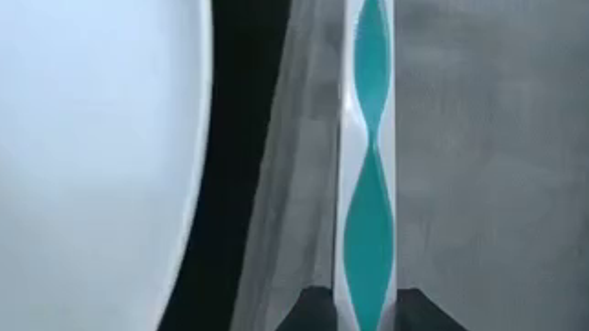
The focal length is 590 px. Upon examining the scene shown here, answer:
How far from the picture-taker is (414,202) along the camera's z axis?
0.12 meters

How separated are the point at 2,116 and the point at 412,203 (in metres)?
0.10

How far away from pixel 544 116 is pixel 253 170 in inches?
2.54

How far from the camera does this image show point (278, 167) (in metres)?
0.13

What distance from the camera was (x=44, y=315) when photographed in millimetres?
144

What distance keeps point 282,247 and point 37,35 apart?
0.253 ft

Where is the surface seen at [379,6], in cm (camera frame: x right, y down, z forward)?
(1.6, -3.0, 11.5)

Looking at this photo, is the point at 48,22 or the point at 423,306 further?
the point at 48,22

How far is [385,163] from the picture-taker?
0.355 ft

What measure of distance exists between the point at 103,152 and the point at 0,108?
0.03 metres

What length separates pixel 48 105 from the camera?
5.71 inches

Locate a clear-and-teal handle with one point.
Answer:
[368, 169]

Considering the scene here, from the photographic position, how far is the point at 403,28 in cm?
12.1

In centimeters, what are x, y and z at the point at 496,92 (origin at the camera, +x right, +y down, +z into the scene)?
(4.0, -1.4, 11.9)

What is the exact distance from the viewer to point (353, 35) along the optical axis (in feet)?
0.38

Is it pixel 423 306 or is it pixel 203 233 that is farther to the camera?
pixel 203 233

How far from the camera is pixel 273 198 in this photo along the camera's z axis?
0.436 feet
